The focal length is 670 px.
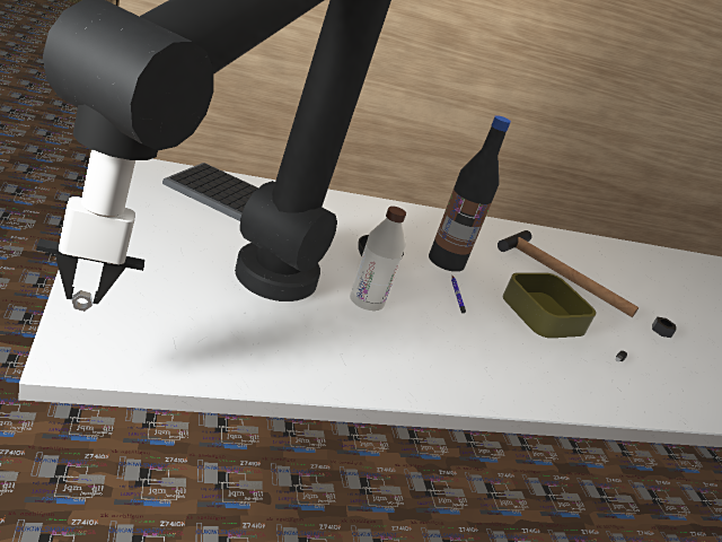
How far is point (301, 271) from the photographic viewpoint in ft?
3.58

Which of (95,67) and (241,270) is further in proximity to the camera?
(241,270)

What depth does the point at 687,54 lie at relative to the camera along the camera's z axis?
1733mm

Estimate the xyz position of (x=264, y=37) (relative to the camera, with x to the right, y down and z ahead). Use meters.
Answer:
(-0.104, -0.252, 0.727)

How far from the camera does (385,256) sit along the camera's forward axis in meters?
1.06

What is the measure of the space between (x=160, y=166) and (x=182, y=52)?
0.79 metres

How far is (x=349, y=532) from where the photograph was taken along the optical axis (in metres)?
1.67

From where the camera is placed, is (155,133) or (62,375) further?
(62,375)

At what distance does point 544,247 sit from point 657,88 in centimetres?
61.2

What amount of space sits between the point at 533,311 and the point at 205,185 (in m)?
0.66

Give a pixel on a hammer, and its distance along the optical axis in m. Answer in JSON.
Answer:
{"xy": [565, 271], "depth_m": 1.408}

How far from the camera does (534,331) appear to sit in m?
1.20

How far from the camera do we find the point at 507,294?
126.1 centimetres

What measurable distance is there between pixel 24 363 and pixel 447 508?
48.24 inches

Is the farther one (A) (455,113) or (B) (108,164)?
(A) (455,113)

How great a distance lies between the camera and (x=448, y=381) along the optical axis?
1.01 meters

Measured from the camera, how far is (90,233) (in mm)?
687

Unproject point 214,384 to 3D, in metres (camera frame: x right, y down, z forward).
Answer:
(-0.189, 0.146, 0.869)

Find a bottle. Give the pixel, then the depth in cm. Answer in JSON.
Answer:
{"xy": [379, 262], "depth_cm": 106.6}

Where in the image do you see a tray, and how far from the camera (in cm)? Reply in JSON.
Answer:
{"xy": [552, 300], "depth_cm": 131.2}
